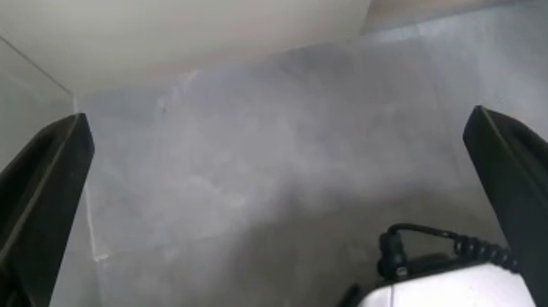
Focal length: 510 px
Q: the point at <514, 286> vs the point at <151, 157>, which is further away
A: point at <151, 157>
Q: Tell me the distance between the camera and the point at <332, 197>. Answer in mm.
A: 739
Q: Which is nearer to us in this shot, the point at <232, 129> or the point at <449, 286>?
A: point at <449, 286>
